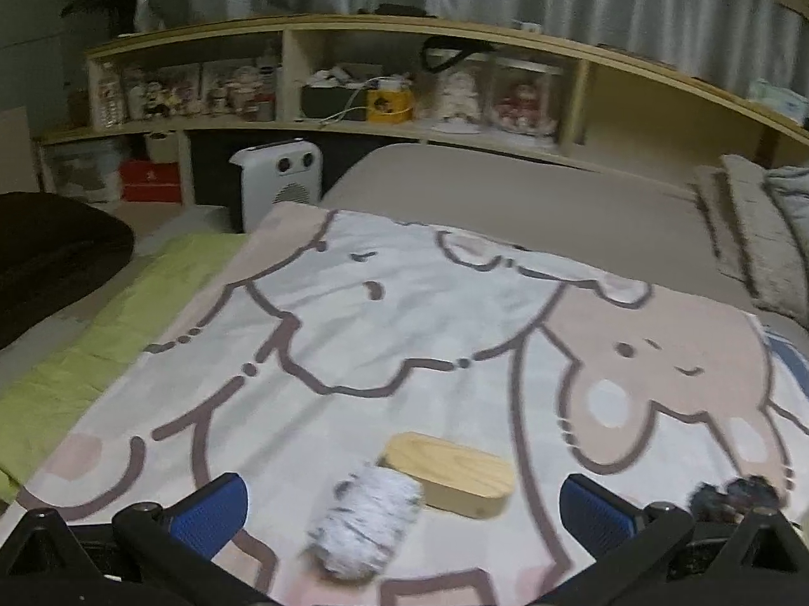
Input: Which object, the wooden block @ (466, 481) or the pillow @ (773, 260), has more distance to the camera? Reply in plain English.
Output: In this photo, of the wooden block @ (466, 481) and the pillow @ (773, 260), the more distant one is the pillow.
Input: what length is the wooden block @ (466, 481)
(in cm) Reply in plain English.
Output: The maximum extent of the wooden block @ (466, 481) is roughly 8.9 cm.
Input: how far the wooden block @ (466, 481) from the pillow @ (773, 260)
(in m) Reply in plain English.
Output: The direct distance between the wooden block @ (466, 481) and the pillow @ (773, 260) works out to 0.766 m.
